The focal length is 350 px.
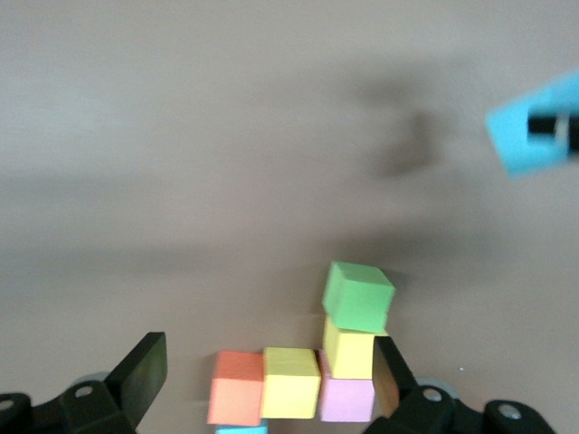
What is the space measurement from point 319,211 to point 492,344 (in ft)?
1.069

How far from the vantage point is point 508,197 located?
17.94 inches

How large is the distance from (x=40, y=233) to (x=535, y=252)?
0.635 m

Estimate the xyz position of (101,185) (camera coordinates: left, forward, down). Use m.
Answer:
(0.221, 0.404, -0.041)

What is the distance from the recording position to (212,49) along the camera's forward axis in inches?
15.12

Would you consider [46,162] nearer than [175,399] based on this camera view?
Yes

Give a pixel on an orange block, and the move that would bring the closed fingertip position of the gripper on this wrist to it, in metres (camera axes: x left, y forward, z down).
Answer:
[236,387], offset (0.055, 0.244, 0.133)

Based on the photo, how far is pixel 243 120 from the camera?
15.89 inches

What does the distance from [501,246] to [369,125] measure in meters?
0.247

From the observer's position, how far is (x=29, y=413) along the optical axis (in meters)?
0.099

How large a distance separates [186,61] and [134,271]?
0.254 metres

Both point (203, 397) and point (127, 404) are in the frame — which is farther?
point (203, 397)

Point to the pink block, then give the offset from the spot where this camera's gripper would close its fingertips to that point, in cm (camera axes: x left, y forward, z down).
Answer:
(346, 400), offset (-7.7, 26.0, 15.6)

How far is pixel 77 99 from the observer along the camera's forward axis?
38.2 cm

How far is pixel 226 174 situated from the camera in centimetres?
41.5

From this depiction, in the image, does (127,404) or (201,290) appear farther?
(201,290)

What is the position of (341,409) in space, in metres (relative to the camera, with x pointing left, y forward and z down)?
(-0.060, 0.426, 0.230)

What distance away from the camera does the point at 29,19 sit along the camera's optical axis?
36.2 cm

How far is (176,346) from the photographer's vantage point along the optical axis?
1.497 ft
